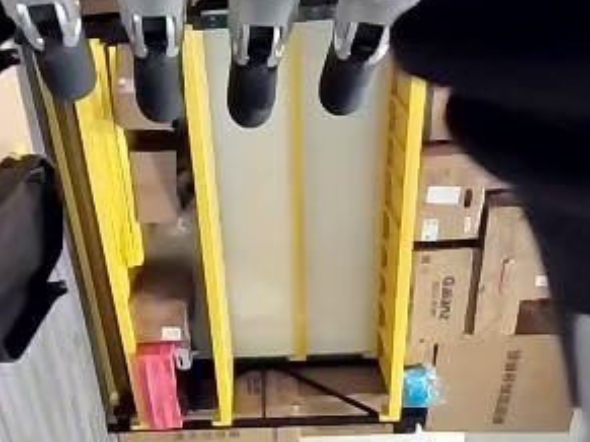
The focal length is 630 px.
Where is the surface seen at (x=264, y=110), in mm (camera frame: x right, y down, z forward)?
(-11, -41, 236)

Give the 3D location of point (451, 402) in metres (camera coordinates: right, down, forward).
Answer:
(0.595, 0.705, 2.500)

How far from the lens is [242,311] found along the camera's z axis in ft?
8.811

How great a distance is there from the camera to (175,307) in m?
2.162

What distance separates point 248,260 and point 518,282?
38.86 inches

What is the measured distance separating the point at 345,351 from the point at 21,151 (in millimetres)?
2361

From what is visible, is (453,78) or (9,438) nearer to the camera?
(453,78)

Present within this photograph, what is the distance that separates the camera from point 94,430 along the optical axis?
7.437ft

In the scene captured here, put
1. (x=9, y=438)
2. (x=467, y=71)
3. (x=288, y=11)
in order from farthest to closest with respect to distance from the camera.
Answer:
(x=9, y=438), (x=288, y=11), (x=467, y=71)

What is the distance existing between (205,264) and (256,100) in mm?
1982

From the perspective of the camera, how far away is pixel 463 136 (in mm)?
129

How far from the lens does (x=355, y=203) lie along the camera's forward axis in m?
2.483

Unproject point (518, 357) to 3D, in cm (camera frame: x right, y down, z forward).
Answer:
(80.4, 50.6, 241.1)

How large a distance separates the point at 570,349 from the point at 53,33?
14.4cm

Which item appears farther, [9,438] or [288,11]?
[9,438]

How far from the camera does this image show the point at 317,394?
265.9 centimetres

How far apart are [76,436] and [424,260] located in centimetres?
132.8

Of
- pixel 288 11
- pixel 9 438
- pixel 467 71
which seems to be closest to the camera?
pixel 467 71

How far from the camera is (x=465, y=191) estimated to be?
82.40 inches

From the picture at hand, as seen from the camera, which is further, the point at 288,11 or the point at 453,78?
the point at 288,11

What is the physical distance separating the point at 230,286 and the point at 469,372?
38.33 inches

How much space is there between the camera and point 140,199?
1.952 m

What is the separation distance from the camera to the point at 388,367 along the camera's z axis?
8.191ft
